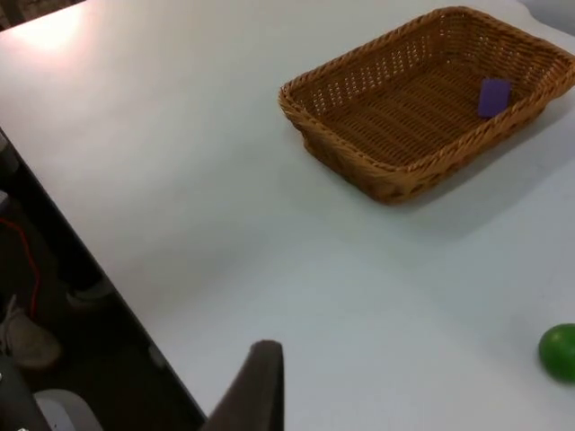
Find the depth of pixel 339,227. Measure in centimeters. Maybe 53.7 cm.
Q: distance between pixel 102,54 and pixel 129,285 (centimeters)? They're about 42.9 cm apart.
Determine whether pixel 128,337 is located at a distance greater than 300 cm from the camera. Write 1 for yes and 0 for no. 0
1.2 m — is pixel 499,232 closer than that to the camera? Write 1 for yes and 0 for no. 1
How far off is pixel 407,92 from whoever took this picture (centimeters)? The camera is 66.6 cm from pixel 407,92.
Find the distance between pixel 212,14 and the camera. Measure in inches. Estimated at 33.2 in.
